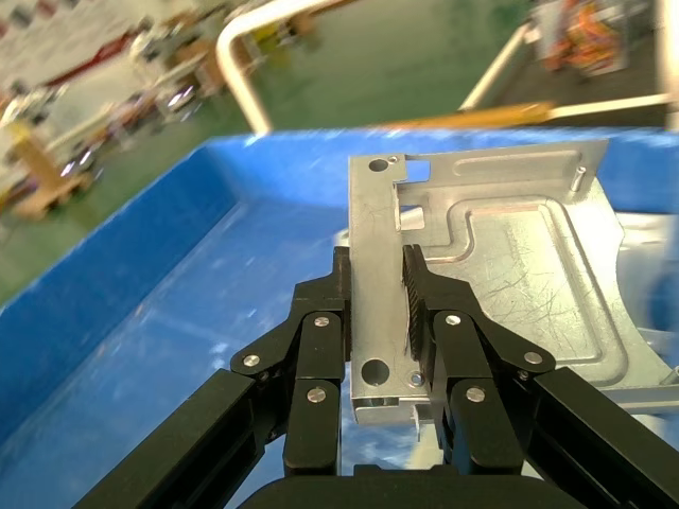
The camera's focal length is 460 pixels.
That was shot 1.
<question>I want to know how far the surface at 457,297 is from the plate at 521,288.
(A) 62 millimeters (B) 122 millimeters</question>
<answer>A</answer>
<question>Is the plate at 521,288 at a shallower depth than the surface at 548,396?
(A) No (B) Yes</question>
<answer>A</answer>
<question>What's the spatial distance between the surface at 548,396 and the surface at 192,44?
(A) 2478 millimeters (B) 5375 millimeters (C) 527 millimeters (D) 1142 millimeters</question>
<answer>B</answer>
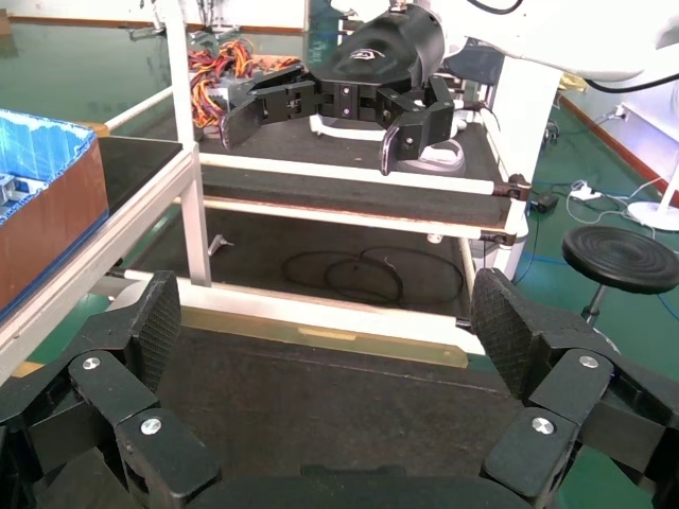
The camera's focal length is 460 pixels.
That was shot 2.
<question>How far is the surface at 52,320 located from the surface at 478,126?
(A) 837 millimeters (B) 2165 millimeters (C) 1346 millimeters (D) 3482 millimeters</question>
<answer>C</answer>
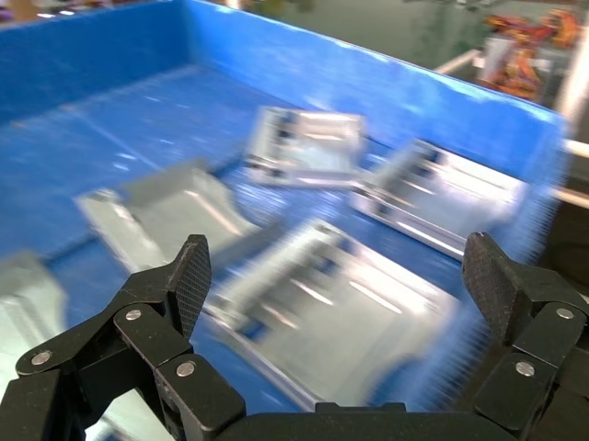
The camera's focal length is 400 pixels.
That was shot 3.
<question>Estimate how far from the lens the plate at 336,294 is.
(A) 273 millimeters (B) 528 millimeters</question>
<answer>A</answer>
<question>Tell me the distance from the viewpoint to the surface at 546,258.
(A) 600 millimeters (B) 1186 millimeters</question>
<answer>B</answer>
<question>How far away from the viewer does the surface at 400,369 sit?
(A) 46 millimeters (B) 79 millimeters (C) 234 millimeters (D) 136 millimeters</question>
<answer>C</answer>
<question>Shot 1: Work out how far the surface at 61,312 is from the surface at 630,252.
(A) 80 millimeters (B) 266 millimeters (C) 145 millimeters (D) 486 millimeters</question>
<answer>D</answer>
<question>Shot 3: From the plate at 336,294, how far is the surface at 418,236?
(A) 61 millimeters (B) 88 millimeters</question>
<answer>B</answer>
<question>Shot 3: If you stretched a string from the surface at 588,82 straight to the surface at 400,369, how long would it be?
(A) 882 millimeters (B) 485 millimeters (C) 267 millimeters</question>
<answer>B</answer>
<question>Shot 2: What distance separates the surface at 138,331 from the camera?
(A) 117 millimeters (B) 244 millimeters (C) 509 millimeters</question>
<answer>A</answer>
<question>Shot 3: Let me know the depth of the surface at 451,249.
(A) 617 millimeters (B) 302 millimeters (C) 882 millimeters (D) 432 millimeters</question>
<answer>B</answer>
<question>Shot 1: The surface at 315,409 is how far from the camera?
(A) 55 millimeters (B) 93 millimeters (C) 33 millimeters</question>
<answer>B</answer>
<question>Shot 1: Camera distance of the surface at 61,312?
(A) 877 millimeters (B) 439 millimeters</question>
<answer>B</answer>
